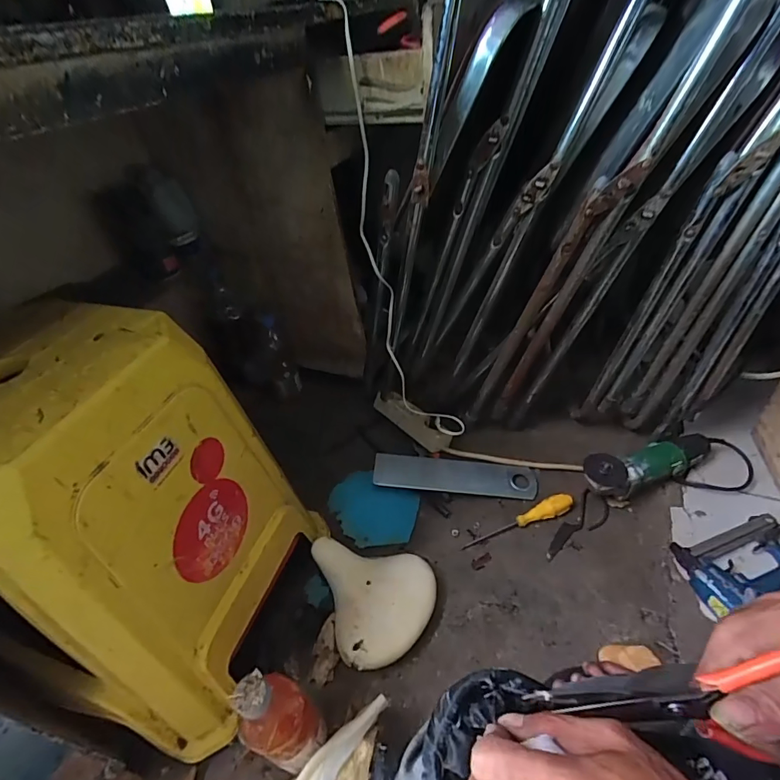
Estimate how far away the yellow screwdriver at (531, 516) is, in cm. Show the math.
Edge pixels: (464, 545), (573, 505)
True size across the view: about 20.4 cm
Size in pixels = sqrt((573 - 464)^2 + (545 - 505)^2) = 116 px
Focal length: about 440 px
Distance from the camera = focal length * true size / size in pixels = 440 * 20.4 / 116 = 77.4 cm
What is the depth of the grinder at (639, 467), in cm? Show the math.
Edge pixels: (584, 476), (710, 450)
True size across the view: about 23.8 cm
Size in pixels = sqrt((710 - 584)^2 + (476 - 450)^2) = 129 px
Distance from the camera = focal length * true size / size in pixels = 440 * 23.8 / 129 = 81.2 cm
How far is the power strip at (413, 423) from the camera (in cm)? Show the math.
Edge pixels: (377, 394), (446, 447)
True size across the view: about 18.6 cm
Size in pixels = sqrt((446 - 377)^2 + (447 - 394)^2) = 87 px
Distance from the camera = focal length * true size / size in pixels = 440 * 18.6 / 87 = 94.1 cm
